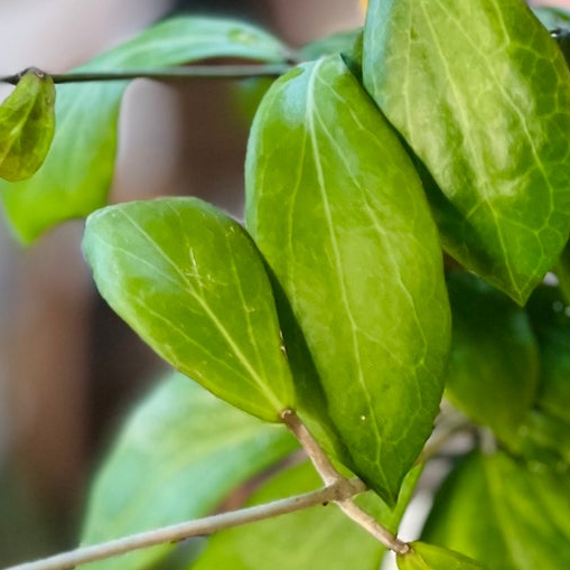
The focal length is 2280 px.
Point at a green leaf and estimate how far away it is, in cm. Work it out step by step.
Pixel: (354, 263)
Opposite edges: (306, 65), (396, 493)
Apparent size = sqrt((396 - 306)^2 + (493 - 65)^2) = 437 px
Real size ≈ 9.1 cm
Distance = focal length * real size / apparent size = 2280 * 9.1 / 437 = 47.5 cm
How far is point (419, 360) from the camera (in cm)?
47.5
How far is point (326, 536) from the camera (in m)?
0.58
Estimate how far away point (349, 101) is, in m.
0.48
